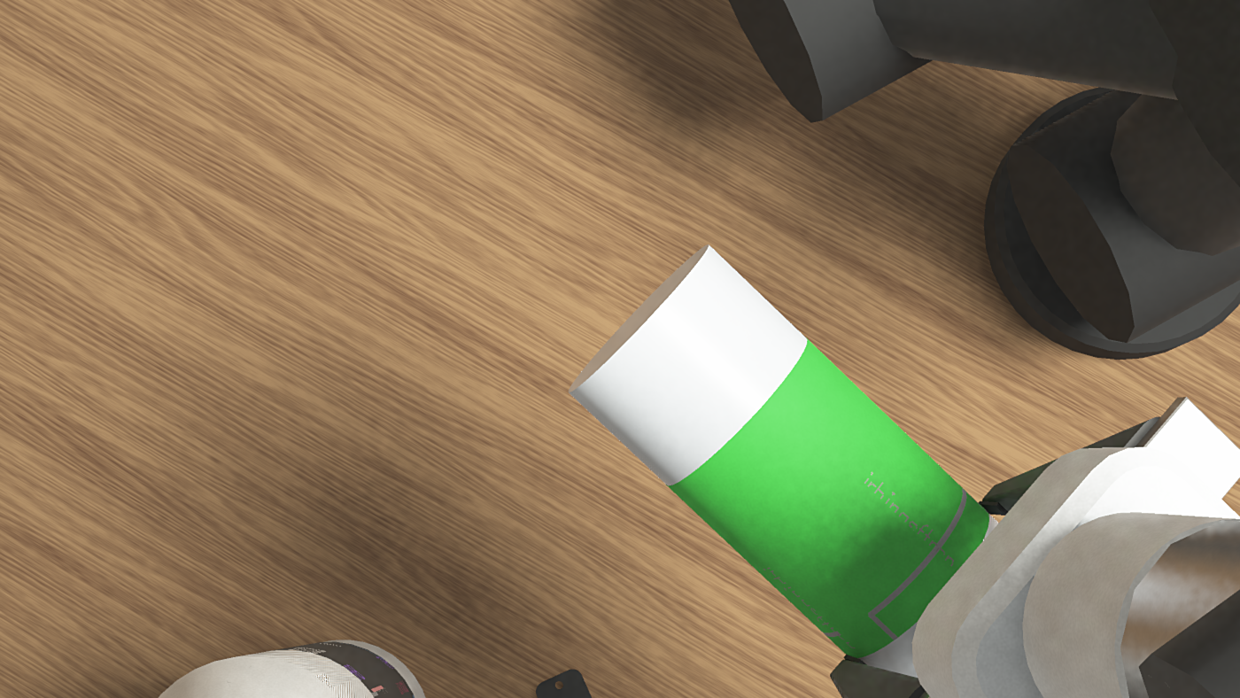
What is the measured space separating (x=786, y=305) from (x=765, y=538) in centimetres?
41.9

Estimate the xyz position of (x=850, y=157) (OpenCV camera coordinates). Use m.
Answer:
(0.117, -0.097, 0.958)

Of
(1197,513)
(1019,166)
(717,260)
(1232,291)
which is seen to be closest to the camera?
(1197,513)

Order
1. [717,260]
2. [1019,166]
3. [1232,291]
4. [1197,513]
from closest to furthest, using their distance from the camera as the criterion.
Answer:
[1197,513], [717,260], [1019,166], [1232,291]

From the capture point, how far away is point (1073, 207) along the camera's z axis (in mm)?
813

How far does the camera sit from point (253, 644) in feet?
3.046

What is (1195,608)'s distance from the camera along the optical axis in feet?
1.104

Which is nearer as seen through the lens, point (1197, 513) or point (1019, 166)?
point (1197, 513)

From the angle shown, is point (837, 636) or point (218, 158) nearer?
point (837, 636)

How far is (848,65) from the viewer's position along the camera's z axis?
760mm

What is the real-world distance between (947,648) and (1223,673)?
0.141 m

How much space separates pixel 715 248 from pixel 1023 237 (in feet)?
0.500

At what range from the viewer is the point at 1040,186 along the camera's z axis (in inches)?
33.12

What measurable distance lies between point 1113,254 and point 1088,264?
1.51 inches

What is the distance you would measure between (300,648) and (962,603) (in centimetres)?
42.6

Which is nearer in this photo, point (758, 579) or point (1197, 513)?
point (1197, 513)

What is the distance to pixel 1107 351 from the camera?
916 mm

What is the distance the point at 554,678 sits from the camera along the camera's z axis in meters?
0.923

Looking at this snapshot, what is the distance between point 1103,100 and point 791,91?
0.469ft

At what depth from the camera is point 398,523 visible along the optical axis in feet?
3.069

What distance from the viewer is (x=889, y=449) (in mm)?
540

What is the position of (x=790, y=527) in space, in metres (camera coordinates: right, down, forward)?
(0.048, 0.051, 0.534)

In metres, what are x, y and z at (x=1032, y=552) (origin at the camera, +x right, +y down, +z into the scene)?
(0.092, 0.045, 0.419)
